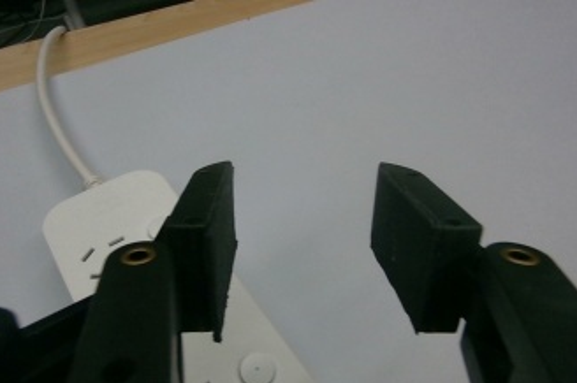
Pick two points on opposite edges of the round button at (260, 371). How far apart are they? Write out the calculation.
Physical span ≈ 1.5 cm
Edge pixels: (239, 367), (275, 374)
Span in the image = √((275 - 239)² + (374 - 367)²) = 37 px
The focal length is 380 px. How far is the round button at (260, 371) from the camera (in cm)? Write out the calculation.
Depth = focal length · physical span / span in the image = 380 · 1.5 / 37 = 15.4 cm
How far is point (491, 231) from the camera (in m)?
0.25
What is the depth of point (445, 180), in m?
0.27
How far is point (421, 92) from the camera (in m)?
0.34
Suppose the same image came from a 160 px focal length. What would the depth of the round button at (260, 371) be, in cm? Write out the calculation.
Depth = focal length · physical span / span in the image = 160 · 1.5 / 37 = 6.5 cm
